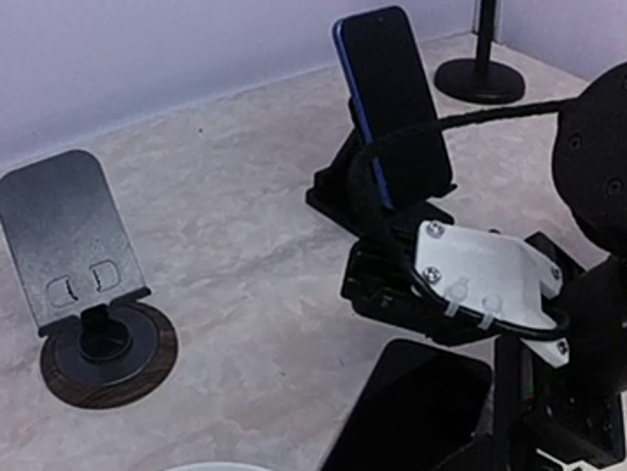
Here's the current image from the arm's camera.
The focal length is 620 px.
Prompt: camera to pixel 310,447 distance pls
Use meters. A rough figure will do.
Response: 0.33

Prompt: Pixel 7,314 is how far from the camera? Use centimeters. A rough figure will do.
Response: 42

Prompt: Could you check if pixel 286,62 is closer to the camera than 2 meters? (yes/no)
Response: Yes

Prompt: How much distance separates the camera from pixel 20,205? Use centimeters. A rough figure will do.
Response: 33

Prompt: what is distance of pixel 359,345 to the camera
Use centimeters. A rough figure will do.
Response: 40

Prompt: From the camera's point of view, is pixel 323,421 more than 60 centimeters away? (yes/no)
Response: No

